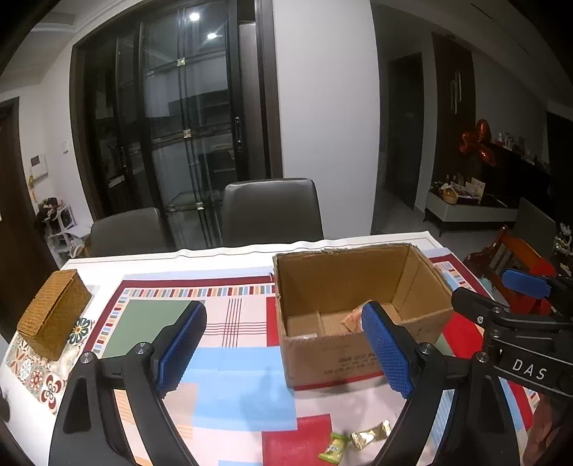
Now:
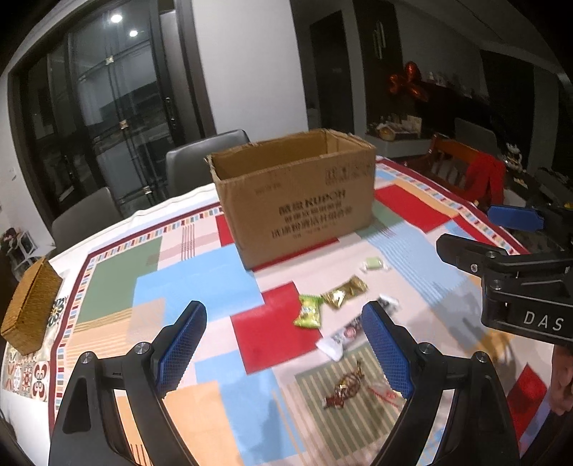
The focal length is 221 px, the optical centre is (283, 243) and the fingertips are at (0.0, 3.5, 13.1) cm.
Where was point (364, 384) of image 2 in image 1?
out of view
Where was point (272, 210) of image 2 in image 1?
[332, 359]
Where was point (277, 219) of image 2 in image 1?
[334, 363]
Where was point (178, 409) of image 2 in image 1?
out of view
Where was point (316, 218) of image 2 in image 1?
[373, 362]
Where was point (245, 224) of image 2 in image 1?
[300, 362]
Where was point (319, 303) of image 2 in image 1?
[346, 442]
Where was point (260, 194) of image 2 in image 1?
[326, 350]
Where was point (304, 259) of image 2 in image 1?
[347, 390]
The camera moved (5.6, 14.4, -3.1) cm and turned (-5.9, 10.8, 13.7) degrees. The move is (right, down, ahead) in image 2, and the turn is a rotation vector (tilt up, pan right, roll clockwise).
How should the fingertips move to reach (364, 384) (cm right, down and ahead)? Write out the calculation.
Match in image 1: out of view, so can't triangulate
Depth by eye: about 18.4 cm
Right of the camera: about 8.4 cm
Down from the camera: about 14.6 cm
Offset = (right, down, depth) - fingertips = (8.4, 14.6, 18.4) - (0.0, 3.5, 13.1) = (8.4, 11.1, 5.3) cm
Would the fingertips close on that exact spot? no
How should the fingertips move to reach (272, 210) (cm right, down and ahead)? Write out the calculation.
Match in image 1: (332, 359)
Lens distortion: too large to triangulate
Depth by eye: about 28.3 cm
Right of the camera = (x - centre x) * depth / focal length = (272 - 283) * 28.3 / 221 = -1.4 cm
Down from the camera = (y - centre y) * depth / focal length = (210 - 243) * 28.3 / 221 = -4.2 cm
Offset = (right, down, depth) - fingertips = (-1.4, -4.2, 28.3) - (0.0, 3.5, 13.1) = (-1.4, -7.7, 15.2) cm
Would the fingertips close on that exact spot? no
